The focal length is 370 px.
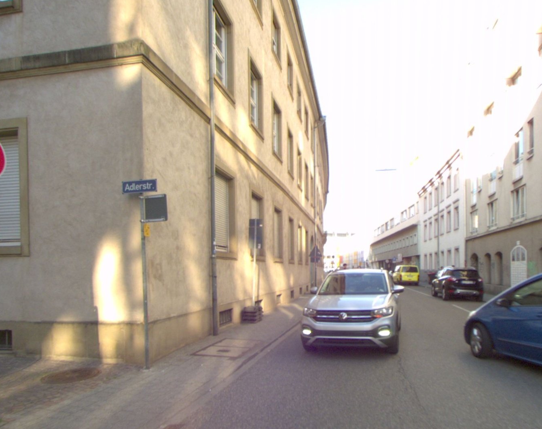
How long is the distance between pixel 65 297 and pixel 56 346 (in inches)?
32.6

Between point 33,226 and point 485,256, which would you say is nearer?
point 33,226

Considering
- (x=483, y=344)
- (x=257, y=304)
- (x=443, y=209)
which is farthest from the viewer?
(x=443, y=209)

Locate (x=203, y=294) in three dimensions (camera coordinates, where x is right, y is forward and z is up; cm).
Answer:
(-148, 819, -179)

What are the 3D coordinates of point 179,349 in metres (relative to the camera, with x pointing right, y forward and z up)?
(-1.73, 6.92, -2.59)

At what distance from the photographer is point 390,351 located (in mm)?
5777

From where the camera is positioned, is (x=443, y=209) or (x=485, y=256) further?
(x=443, y=209)

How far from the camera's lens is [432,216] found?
34.8 metres

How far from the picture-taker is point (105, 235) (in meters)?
6.39

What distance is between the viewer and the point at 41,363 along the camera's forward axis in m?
6.40

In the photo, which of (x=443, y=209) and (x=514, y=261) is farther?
(x=443, y=209)

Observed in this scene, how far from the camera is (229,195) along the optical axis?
10349 millimetres

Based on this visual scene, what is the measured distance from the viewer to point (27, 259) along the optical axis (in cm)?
679

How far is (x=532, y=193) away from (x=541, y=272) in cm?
342

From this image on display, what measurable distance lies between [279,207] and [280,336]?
24.6ft

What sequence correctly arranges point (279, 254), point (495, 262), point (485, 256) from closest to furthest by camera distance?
1. point (279, 254)
2. point (495, 262)
3. point (485, 256)

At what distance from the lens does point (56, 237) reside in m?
6.65

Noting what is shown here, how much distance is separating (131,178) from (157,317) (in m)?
2.33

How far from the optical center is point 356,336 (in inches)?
228

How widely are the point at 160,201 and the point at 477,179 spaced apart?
21.6m

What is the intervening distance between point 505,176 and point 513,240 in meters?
3.41

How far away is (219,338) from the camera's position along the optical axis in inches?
340

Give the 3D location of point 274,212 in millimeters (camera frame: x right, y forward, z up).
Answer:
(201, 15242, 22)
